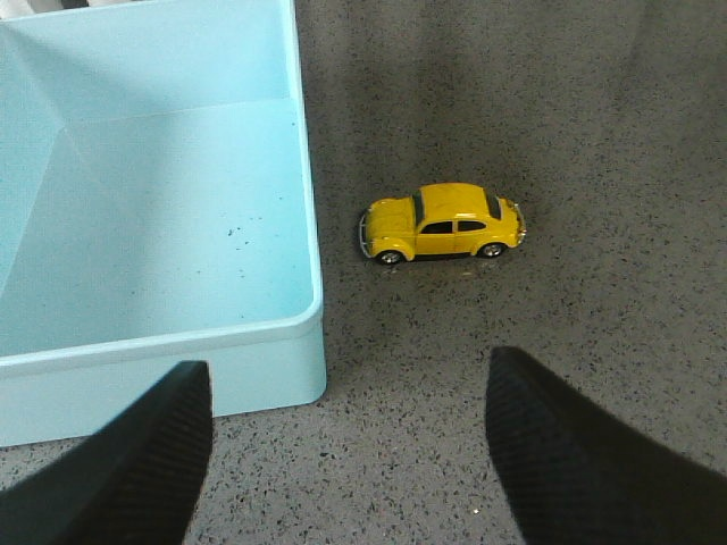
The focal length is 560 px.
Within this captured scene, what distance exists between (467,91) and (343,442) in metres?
0.327

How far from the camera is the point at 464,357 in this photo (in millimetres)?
337

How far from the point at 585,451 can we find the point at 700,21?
23.45 inches

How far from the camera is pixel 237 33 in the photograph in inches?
18.19

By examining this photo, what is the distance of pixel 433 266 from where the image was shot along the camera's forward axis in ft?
1.255

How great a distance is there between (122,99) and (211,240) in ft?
0.597

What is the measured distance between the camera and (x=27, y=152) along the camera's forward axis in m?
0.440

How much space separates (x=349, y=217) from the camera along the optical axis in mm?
416

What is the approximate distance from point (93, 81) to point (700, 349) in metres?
0.494

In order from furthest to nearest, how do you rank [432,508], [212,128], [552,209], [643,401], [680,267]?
[212,128], [552,209], [680,267], [643,401], [432,508]

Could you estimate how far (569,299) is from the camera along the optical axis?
0.357 m

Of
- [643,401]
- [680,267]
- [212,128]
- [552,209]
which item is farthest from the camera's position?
[212,128]

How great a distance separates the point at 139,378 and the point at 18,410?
0.219ft

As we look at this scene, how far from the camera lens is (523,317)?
35.1 centimetres

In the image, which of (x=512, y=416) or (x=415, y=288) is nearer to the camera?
(x=512, y=416)

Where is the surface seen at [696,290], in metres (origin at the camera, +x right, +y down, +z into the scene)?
(0.210, 0.027, 0.355)

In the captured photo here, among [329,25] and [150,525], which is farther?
[329,25]

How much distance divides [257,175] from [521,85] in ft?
0.808

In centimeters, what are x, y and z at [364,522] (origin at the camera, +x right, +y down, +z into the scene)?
(0.0, 13.9, 28.3)

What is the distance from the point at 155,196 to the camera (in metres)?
0.438

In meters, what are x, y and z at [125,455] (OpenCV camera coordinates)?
(-0.033, 0.029, 0.077)

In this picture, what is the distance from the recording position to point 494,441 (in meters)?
0.108
